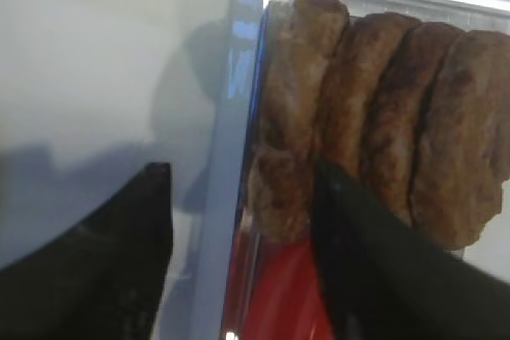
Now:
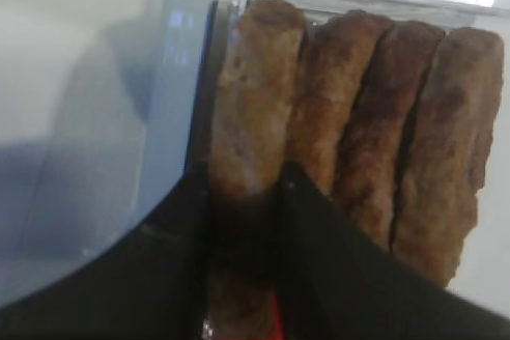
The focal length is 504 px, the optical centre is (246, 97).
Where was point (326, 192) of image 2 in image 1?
[354, 142]
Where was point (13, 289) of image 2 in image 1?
hidden
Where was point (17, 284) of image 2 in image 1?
hidden
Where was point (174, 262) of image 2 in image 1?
on the gripper
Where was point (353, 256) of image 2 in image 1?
on the gripper
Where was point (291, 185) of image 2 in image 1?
on the gripper
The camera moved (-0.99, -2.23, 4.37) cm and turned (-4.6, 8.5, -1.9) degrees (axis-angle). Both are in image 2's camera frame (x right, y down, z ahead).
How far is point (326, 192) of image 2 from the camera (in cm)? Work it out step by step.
In image 1: (354, 142)
Lens distortion: small
With the camera's turn undone = (354, 142) rotated by (4.6, -8.5, 1.9) degrees = (277, 103)
Disparity in y = 103 - 192 = -89 px
Pixels from centre = 103 - 97 = 6 px
Depth = (focal length * move down - pixels from centre * move ahead) / disparity = (504 * (-2.23) - 6 * 4.37) / (-89) = (-1123.92 - 26.22) / (-89) = -1150.14 / (-89) = 12.9 cm
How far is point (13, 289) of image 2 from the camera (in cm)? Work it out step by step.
In image 1: hidden, so can't triangulate
Estimated depth: about 16.6 cm
